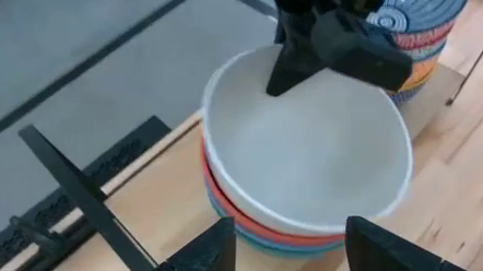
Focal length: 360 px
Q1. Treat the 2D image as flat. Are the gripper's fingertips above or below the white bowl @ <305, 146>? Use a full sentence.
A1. The gripper's fingertips appear below the white bowl @ <305, 146> in the 2D image.

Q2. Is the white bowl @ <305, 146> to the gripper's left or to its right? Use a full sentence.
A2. To center on the white bowl @ <305, 146>, the arm must translate right.

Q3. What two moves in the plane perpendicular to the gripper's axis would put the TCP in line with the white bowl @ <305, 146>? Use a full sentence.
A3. To center the white bowl @ <305, 146> on the tool axis, the gripper moves 3.1 cm right and 3.3 cm down.

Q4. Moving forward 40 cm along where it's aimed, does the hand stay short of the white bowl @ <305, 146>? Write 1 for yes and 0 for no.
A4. 0

